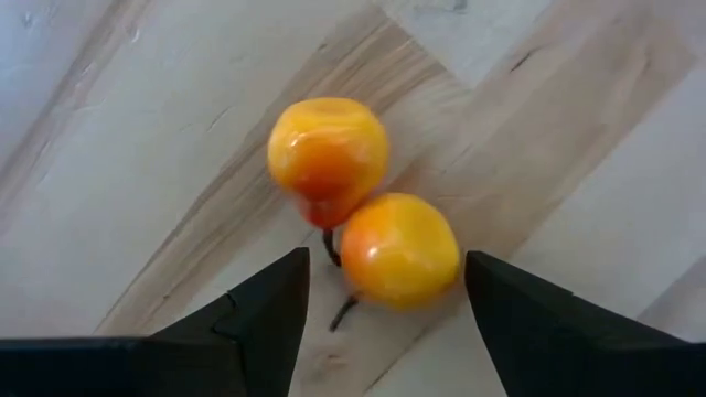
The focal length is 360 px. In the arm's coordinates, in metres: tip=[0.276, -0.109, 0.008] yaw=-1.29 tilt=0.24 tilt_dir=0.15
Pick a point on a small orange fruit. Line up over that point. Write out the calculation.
Small orange fruit: pixel (398, 244)
Going straight down, the gripper lands at: (389, 264)
Error right in the picture ≈ -0.001 m
Error up in the picture ≈ 0.012 m
Picture right, in the arm's axes = (cos(yaw), sin(yaw)) = (cos(-1.29), sin(-1.29)) = (0.277, -0.961)
Picture up, in the arm's axes = (-sin(yaw), cos(yaw)) = (0.961, 0.277)
Move = error right × picture right + error up × picture up = -0.001 × (0.277, -0.961) + 0.012 × (0.961, 0.277) = (0.011, 0.004) m
Goal = tip + move = (0.276, -0.109) + (0.011, 0.004) = (0.287, -0.105) m
Distance to move = √(0.011² + 0.004²) = 0.012 m
Lined up to begin with (within 0.02 m)? 0.012 < 0.02, so yes
